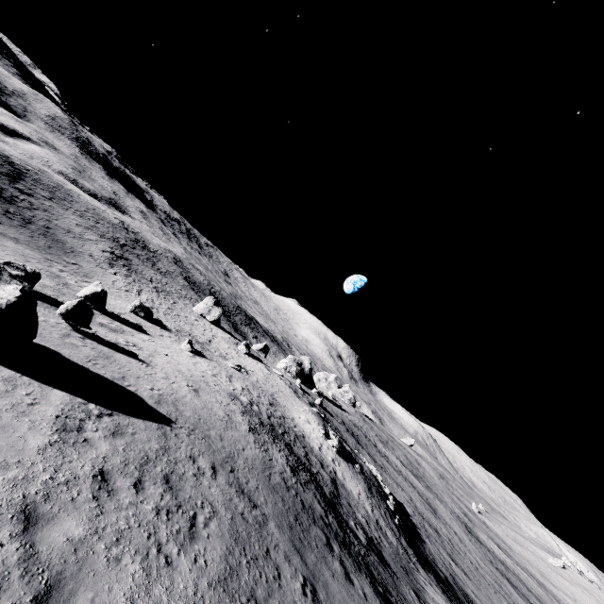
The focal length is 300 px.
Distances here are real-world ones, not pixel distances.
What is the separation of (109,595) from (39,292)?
73.7 ft

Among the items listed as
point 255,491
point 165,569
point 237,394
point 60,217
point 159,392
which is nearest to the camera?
point 165,569

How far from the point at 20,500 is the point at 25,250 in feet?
119

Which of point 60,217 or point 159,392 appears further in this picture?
point 60,217

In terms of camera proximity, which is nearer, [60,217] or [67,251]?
[67,251]

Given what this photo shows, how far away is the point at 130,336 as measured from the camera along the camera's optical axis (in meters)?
24.1

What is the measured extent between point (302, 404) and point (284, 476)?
79.9ft

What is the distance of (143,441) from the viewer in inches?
421

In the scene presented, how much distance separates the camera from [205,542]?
27.5ft

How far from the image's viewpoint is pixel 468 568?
43.2m

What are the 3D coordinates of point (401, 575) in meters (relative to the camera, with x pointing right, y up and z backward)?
(6.05, -16.60, -18.34)

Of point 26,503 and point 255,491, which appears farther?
point 255,491

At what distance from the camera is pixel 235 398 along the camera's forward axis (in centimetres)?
2442

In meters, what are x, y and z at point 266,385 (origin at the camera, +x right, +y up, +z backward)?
(-4.67, -11.01, -39.81)

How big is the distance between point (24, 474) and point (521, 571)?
4510 inches

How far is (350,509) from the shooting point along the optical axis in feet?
73.0

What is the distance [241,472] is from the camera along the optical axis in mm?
13609

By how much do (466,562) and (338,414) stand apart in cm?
3253

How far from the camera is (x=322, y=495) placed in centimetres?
1944

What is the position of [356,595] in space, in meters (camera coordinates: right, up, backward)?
(2.13, -11.48, -11.84)

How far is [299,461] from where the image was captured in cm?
2208

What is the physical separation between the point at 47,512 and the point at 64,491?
714 millimetres

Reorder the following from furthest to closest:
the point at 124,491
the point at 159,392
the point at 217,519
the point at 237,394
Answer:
the point at 237,394 > the point at 159,392 > the point at 217,519 > the point at 124,491
